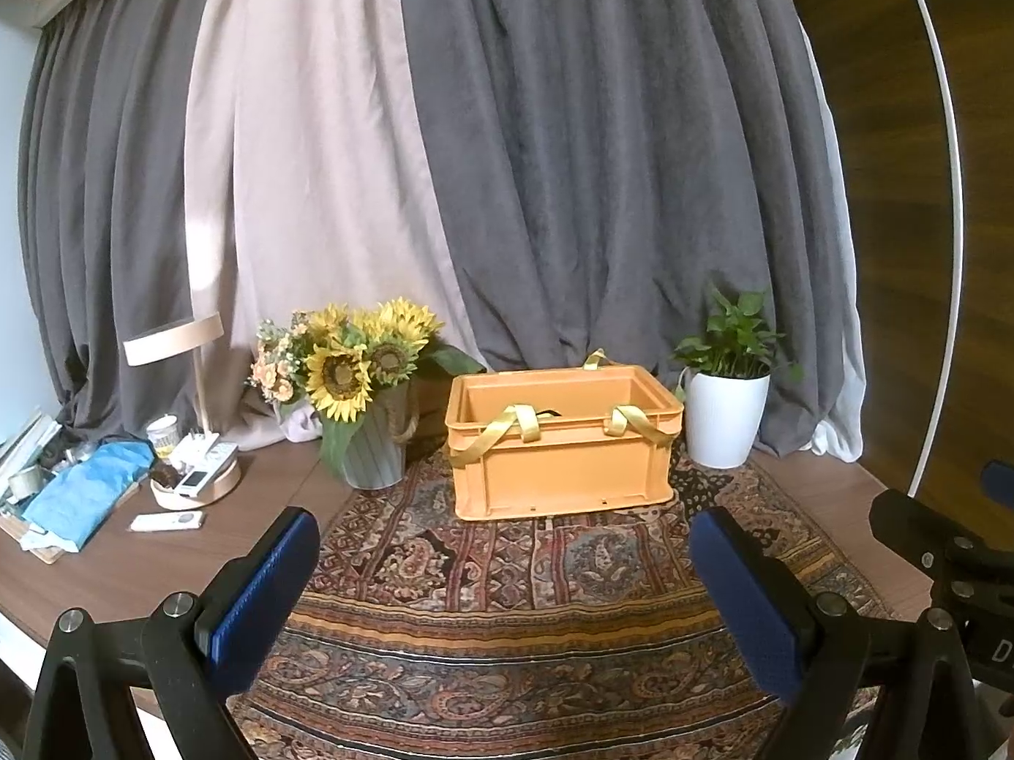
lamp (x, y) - (175, 342)
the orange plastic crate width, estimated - 292 millimeters
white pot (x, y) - (724, 415)
